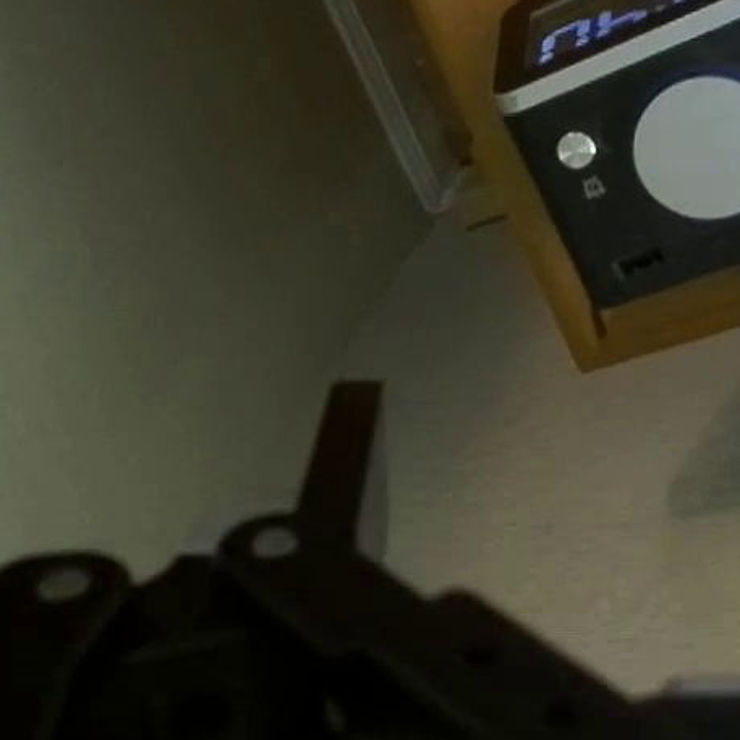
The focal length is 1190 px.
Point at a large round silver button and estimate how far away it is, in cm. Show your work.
Position in the image: (710, 149)
Endpoints: (709, 76), (709, 219)
Apparent size = 219 − 76 = 143 px
Real size ≈ 3.8 cm
Distance from the camera = focal length × real size / apparent size = 1190 × 3.8 / 143 = 31.6 cm
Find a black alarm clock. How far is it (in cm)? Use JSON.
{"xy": [722, 55], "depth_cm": 30.0}
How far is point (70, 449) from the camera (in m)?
0.538
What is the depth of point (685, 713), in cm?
9.1
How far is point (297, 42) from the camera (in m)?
0.836
